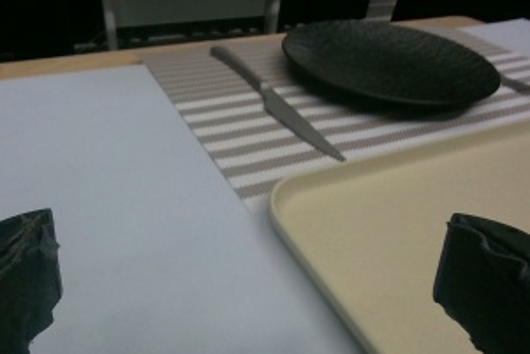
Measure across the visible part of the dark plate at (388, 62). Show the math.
Actual span ~ 20.6 cm
Edges: (285, 38), (498, 88)
Apparent span = sqrt((498 - 285)**2 + (88 - 38)**2) = 219 px
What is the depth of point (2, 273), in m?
0.067
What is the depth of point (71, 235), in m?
0.220
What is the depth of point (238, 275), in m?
0.204
